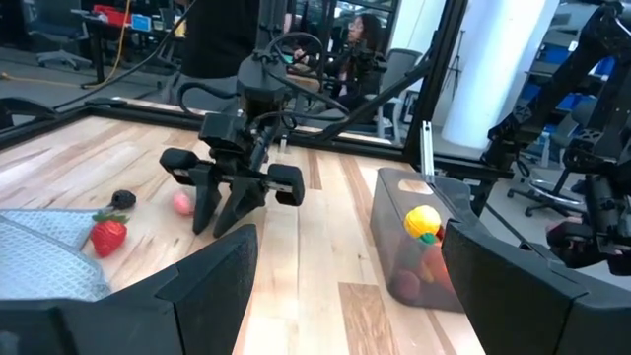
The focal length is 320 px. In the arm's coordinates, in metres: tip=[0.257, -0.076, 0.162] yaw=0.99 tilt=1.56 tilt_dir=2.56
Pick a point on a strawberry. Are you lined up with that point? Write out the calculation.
Strawberry: at (108, 233)
Where the gripper would land if it went straight down: below the image
Error right in the image ≈ -0.200 m
Error up in the image ≈ 0.192 m
Image right, in the arm's axes = (cos(yaw), sin(yaw)) = (cos(0.99), sin(0.99)) = (0.549, 0.836)
Image up, in the arm's axes = (-sin(yaw), cos(yaw)) = (-0.836, 0.549)
Move = error right × image right + error up × image up = -0.200 × (0.549, 0.836) + 0.192 × (-0.836, 0.549) = (-0.270, -0.062) m
Goal = tip + move = (0.257, -0.076) + (-0.270, -0.062) = (-0.013, -0.138) m
Length of the move = √((-0.270)² + (-0.062)²) = 0.277 m
Lined up (within 0.02 m)? 0.277 ≥ 0.02, so no
